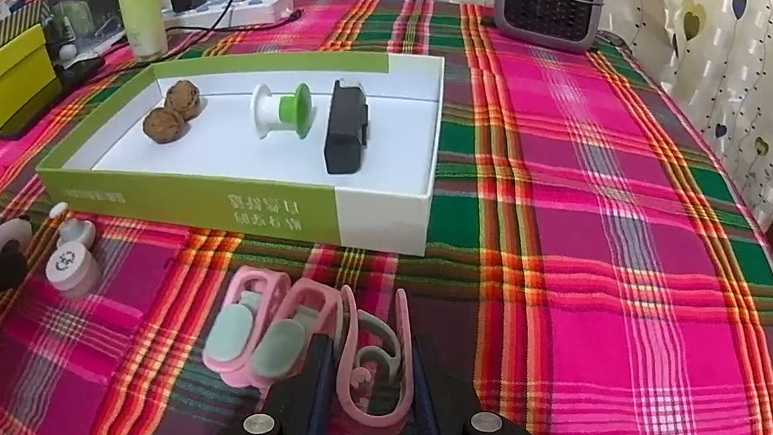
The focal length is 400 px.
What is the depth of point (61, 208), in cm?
16.9
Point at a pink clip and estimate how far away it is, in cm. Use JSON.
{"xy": [378, 428], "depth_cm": 10.0}
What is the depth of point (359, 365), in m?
0.110
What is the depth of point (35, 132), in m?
0.304
